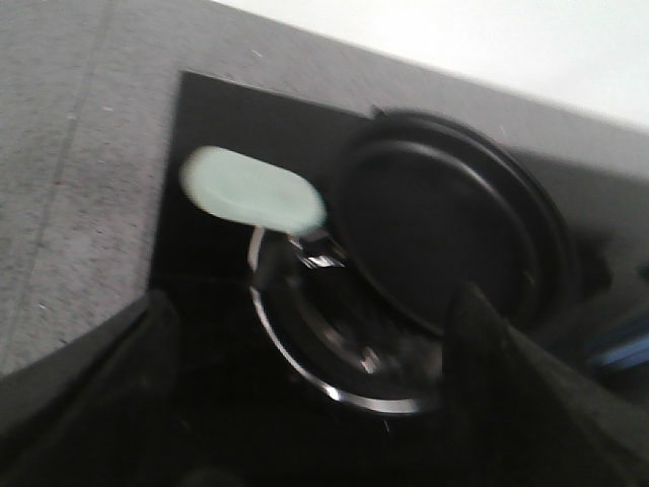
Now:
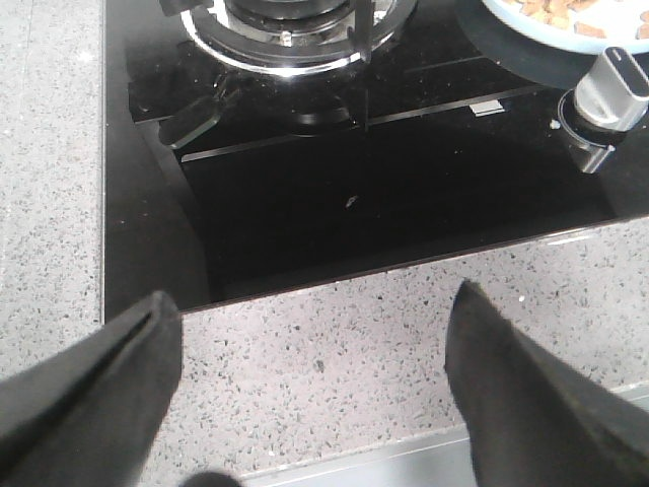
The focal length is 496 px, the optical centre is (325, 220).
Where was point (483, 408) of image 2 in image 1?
on the gripper
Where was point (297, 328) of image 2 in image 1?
out of view
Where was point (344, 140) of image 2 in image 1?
out of view
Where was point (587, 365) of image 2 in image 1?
out of view
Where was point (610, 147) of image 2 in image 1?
out of view
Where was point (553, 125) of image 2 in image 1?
out of view
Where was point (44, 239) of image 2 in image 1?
out of view
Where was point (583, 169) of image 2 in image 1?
out of view
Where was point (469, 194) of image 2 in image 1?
out of view
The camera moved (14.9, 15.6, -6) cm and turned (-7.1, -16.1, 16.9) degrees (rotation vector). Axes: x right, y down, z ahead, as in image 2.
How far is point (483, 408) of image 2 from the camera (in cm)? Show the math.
Same point in image 1: it moves with the camera, so can't triangulate
Depth by eye ≈ 9.6 cm
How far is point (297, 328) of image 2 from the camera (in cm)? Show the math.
Same point in image 1: out of view, so can't triangulate
Depth by eye ≈ 26.6 cm
